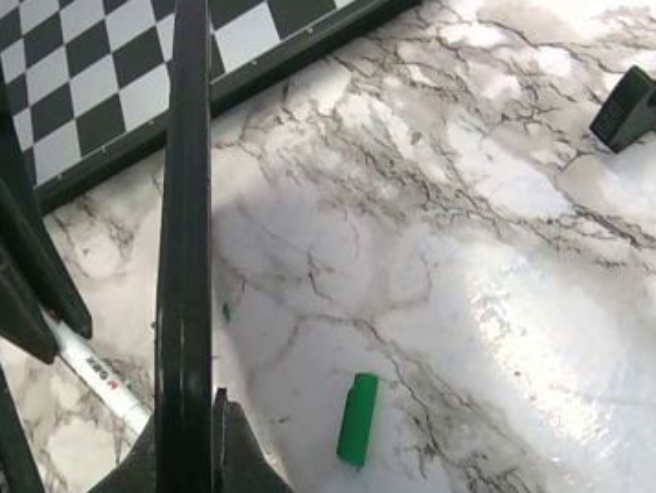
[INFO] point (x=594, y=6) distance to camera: 14.8 inches
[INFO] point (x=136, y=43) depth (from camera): 18.3 inches
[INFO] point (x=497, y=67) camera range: 15.1 inches
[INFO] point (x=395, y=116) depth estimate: 15.5 inches
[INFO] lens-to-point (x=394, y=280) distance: 13.9 inches
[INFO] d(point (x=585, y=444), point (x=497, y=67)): 7.5 inches
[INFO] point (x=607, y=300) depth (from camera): 12.3 inches
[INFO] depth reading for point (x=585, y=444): 11.5 inches
